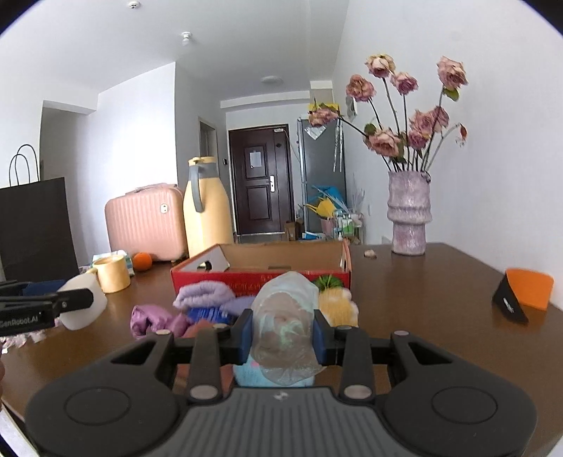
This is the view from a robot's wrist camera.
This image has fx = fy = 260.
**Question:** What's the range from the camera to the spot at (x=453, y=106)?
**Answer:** about 611 mm

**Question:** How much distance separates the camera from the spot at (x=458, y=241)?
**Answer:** about 726 mm

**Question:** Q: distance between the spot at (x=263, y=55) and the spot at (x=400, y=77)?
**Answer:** about 3056 mm

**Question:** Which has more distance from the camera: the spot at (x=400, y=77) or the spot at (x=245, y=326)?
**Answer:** the spot at (x=400, y=77)

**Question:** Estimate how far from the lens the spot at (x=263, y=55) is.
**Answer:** about 2613 mm

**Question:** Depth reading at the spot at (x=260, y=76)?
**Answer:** about 3327 mm

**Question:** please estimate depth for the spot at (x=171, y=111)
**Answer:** about 2616 mm

